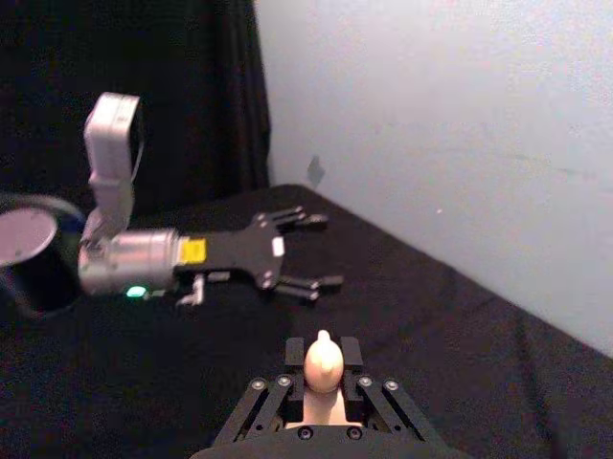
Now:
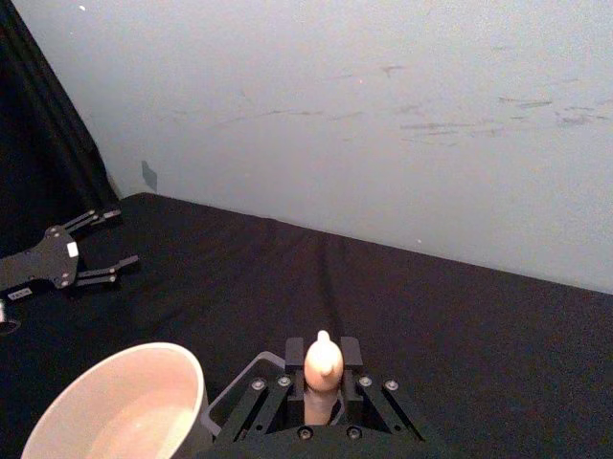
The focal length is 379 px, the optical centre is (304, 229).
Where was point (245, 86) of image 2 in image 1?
[491, 119]
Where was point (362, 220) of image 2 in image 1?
[586, 315]
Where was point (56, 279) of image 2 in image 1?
[259, 276]
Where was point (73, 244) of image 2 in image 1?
[279, 240]
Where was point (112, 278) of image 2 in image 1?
[313, 296]
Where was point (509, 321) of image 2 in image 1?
out of view
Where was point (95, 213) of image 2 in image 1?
[301, 212]
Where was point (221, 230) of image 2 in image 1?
[388, 259]
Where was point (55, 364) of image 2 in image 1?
[208, 347]
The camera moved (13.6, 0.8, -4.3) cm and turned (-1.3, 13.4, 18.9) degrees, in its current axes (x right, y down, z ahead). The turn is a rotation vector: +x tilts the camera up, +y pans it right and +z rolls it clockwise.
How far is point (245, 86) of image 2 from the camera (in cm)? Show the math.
Match in image 1: (491, 119)
Lens distortion: small
Corrected for the turn = (491, 119) rotated by (1.3, -13.4, -18.9) degrees = (350, 80)
Disparity in x = 350 − 245 = 105 px
Pixels from centre = 350 − 304 = 46 px
Depth = (focal length × move right − pixels from centre × move ahead) ÷ disparity = (379 × 13.6 − 46 × (-4.3)) ÷ 105 = (5154.4 − (-197.8)) ÷ 105 = 5352.2 ÷ 105 = 51.0 cm
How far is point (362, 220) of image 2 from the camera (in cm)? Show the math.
Match in image 1: (586, 315)
Lens distortion: small
Corrected for the turn = (586, 315) rotated by (1.3, -13.4, -18.9) degrees = (477, 226)
Disparity in x = 477 − 362 = 115 px
Pixels from centre = 477 − 304 = 173 px
Depth = (focal length × move right − pixels from centre × move ahead) ÷ disparity = (379 × 13.6 − 173 × (-4.3)) ÷ 115 = (5154.4 − (-743.9)) ÷ 115 = 5898.3 ÷ 115 = 51.3 cm
